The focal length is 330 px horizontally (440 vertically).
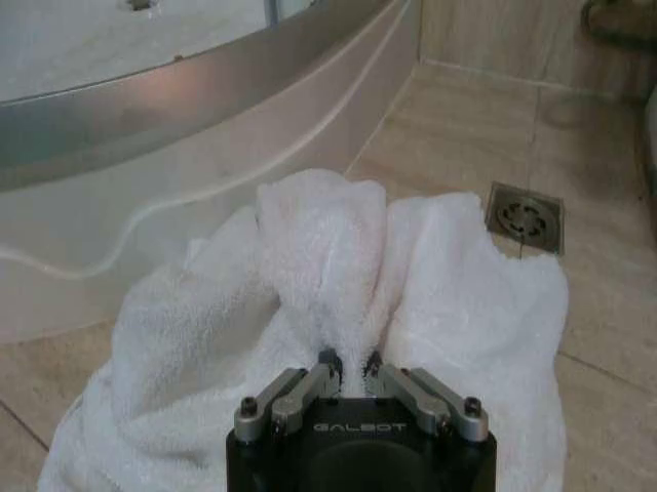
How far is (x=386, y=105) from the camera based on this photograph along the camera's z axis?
618mm

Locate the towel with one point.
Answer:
[319, 255]

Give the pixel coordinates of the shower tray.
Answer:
(185, 145)

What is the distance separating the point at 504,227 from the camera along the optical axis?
43.4 cm

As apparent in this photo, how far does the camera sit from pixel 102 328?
344 millimetres
